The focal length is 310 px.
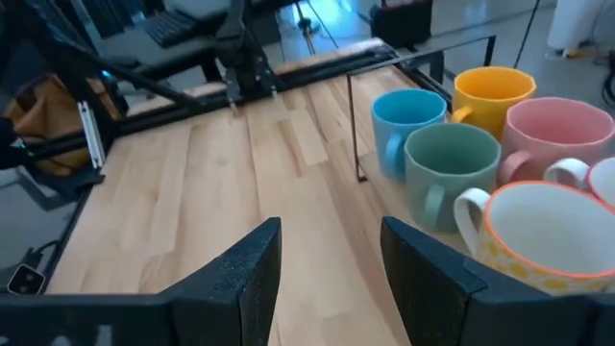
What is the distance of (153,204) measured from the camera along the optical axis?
0.552 metres

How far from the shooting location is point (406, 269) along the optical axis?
0.085 m

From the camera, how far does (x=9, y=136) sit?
0.735m

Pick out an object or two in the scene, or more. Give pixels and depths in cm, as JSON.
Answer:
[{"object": "patterned mugs", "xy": [538, 231], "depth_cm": 22.8}]

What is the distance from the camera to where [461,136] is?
1.106 ft

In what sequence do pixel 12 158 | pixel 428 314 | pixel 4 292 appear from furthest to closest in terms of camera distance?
1. pixel 12 158
2. pixel 4 292
3. pixel 428 314

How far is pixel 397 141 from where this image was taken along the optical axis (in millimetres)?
355

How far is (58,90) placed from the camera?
2.690ft

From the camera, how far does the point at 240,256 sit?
0.242ft

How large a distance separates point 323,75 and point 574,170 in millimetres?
615

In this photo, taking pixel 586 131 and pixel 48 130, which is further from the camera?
pixel 48 130

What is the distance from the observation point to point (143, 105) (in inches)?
32.61

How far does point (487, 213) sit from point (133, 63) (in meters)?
1.053

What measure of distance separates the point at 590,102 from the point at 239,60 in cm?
219.3

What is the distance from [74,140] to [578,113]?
38.06 inches

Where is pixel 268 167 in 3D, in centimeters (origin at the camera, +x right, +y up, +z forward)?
(-7.0, 1.3, 57.0)

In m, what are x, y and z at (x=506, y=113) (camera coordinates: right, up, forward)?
(0.217, 0.066, 0.331)

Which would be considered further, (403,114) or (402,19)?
(402,19)
